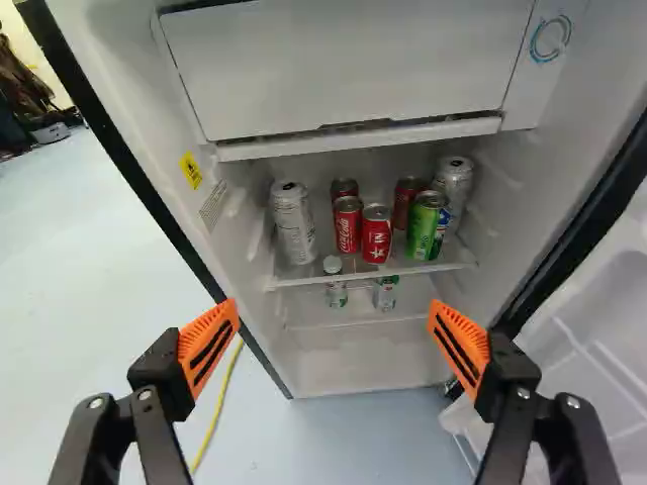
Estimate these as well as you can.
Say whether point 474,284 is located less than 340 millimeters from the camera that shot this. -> no
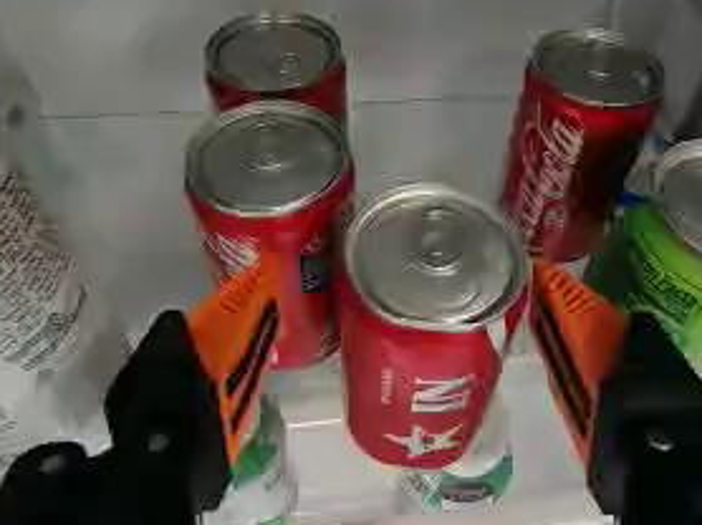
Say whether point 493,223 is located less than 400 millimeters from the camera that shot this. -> yes
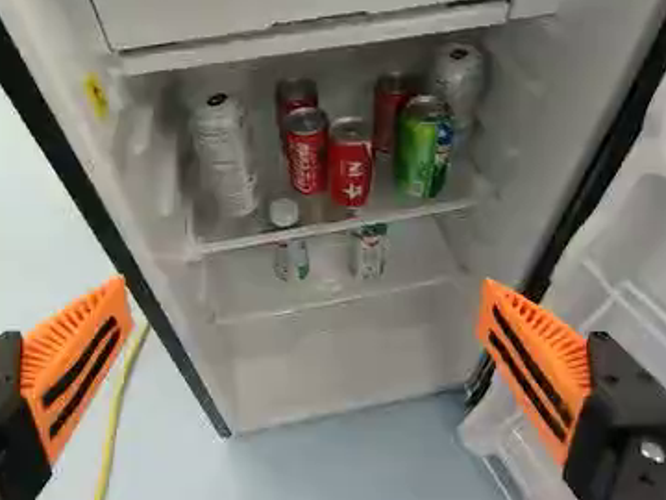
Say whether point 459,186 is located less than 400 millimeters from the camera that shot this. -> no
